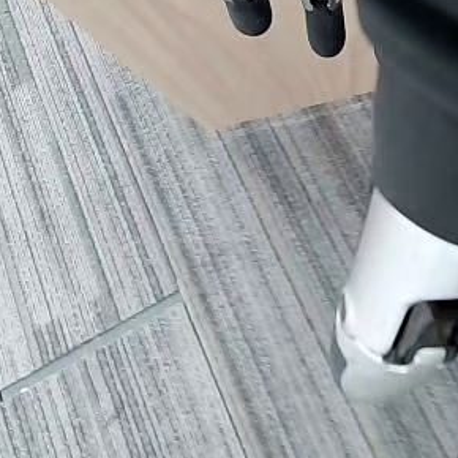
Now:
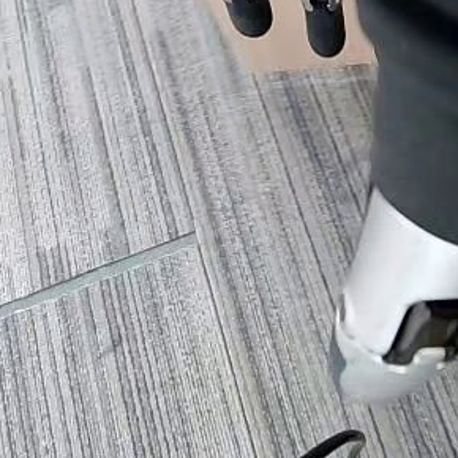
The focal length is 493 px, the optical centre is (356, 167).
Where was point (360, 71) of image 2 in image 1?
[318, 109]
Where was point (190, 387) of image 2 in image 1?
[195, 445]
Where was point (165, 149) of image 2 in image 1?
[140, 212]
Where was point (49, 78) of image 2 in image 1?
[21, 156]
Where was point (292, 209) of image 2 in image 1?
[270, 255]
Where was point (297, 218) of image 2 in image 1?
[276, 264]
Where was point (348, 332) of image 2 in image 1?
on the gripper
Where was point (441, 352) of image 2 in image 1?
on the gripper
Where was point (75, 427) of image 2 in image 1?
out of view
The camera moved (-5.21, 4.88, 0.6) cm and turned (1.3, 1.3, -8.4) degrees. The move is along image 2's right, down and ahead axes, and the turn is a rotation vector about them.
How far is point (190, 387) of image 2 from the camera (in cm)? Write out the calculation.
Same point in image 1: (195, 445)
Lens distortion: small
Corrected for the turn = (195, 445) rotated by (-1.3, -1.3, 8.4) degrees = (140, 434)
Disparity in x = 140 - 190 = -50 px
Pixels from centre = 140 - 356 = -216 px
Depth = (focal length * move right - pixels from centre * move ahead) / disparity = (493 * (-5.21) - (-216) * 0.6) / (-50) = (-2568.53 - (-129.6)) / (-50) = -2438.93 / (-50) = 48.8 cm
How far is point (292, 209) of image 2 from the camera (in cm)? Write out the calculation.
Same point in image 1: (270, 255)
Lens distortion: small
Corrected for the turn = (270, 255) rotated by (-1.3, -1.3, 8.4) degrees = (245, 253)
Disparity in x = 245 - 292 = -47 px
Pixels from centre = 245 - 356 = -111 px
Depth = (focal length * move right - pixels from centre * move ahead) / disparity = (493 * (-5.21) - (-111) * 0.6) / (-47) = (-2568.53 - (-66.6)) / (-47) = -2501.93 / (-47) = 53.2 cm
